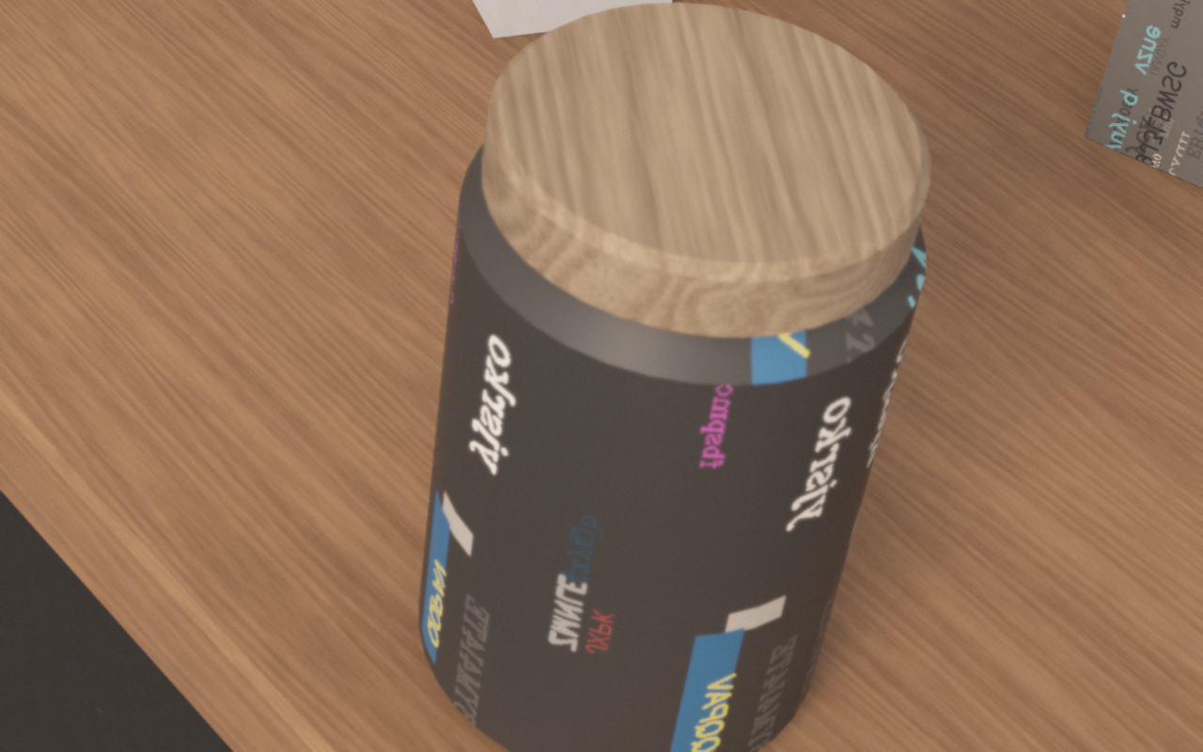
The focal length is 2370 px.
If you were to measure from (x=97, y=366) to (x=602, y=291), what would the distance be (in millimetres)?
177

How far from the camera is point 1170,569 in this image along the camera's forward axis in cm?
49.0

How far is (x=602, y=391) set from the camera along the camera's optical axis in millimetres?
363

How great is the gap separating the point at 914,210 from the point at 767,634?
0.08m

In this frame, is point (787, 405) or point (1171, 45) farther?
point (1171, 45)

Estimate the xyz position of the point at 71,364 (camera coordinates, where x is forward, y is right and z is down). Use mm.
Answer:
(496, -111, -2)

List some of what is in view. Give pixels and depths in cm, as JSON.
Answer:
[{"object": "jar", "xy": [664, 377], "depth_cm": 35.8}]

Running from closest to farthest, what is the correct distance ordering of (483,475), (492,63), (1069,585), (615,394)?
(615,394) → (483,475) → (1069,585) → (492,63)

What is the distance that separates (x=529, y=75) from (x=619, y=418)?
0.06 meters

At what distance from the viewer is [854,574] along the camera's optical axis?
0.48m

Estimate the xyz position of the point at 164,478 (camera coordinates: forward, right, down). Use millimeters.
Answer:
(475, -87, 21)

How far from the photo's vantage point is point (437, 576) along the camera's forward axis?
424 millimetres

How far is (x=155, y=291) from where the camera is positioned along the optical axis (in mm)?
515

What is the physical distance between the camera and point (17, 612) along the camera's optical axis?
1332mm

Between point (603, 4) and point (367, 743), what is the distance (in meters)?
0.24

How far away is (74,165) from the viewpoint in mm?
543

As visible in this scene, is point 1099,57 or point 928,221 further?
point 1099,57

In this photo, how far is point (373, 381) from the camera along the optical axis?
19.79 inches
